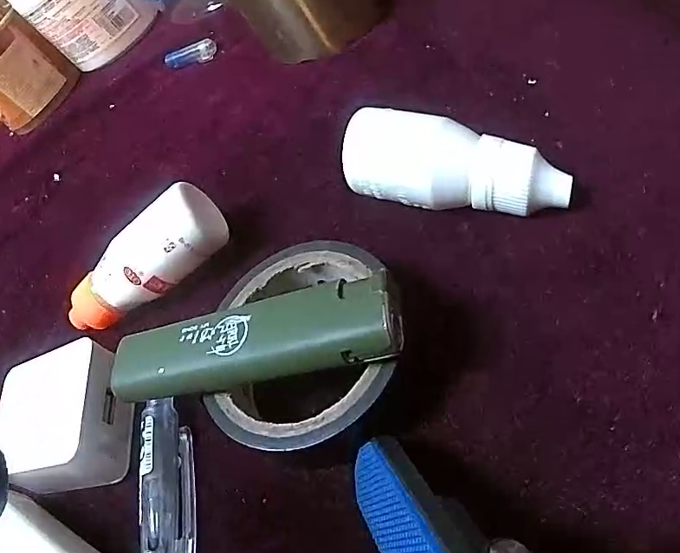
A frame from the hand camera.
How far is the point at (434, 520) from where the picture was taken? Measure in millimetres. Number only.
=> 86
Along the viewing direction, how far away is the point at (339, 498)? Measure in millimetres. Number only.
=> 122
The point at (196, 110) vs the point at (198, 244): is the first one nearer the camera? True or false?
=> false
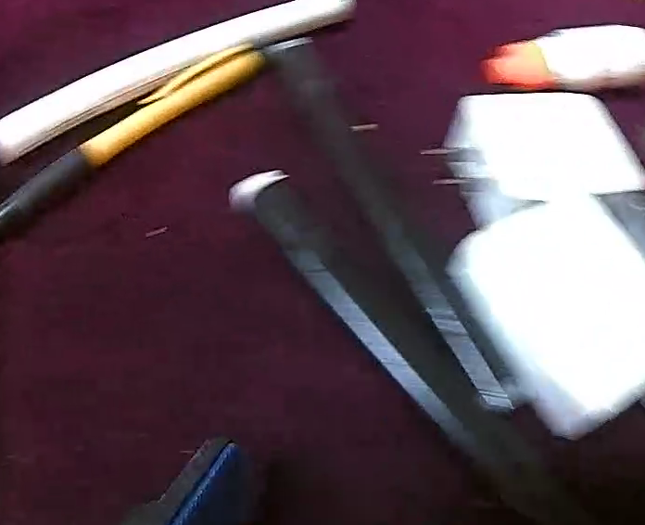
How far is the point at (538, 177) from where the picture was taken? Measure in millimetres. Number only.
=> 159
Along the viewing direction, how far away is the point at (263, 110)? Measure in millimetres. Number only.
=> 195
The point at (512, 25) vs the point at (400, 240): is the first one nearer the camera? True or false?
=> false
